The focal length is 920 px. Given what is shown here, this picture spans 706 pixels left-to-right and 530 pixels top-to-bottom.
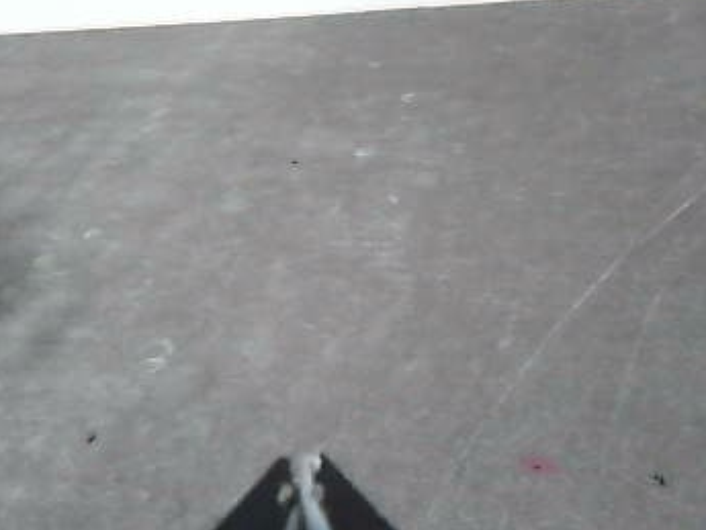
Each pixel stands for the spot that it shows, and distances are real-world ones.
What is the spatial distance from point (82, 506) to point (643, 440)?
187 millimetres

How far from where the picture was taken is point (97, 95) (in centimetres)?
65.2

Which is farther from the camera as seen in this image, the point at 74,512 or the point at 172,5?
the point at 172,5

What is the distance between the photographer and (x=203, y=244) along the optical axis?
1.482 ft

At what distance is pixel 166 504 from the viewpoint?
0.301 metres

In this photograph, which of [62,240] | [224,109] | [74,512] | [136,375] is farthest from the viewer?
[224,109]

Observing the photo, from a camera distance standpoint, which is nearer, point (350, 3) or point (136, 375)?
point (136, 375)

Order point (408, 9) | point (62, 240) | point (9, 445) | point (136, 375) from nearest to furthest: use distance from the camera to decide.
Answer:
point (9, 445), point (136, 375), point (62, 240), point (408, 9)

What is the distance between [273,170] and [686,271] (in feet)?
0.753

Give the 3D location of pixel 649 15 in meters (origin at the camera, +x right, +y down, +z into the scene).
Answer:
(0.209, -0.176, 0.675)

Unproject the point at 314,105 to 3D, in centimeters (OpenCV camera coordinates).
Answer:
(-2.5, -10.2, 59.5)

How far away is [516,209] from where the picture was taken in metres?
0.449

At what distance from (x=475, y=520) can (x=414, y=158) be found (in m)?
0.267

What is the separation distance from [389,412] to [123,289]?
156mm

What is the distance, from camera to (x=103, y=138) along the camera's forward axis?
0.582m

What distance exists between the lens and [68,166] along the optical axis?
21.61 inches

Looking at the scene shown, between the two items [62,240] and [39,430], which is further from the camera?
[62,240]

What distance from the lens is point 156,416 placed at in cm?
34.0

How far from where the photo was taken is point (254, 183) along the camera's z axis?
504 millimetres

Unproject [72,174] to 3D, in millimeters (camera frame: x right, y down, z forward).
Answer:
(-165, -53, 539)

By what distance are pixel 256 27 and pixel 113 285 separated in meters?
0.391

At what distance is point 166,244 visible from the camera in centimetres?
45.5

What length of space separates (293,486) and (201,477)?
0.205 metres
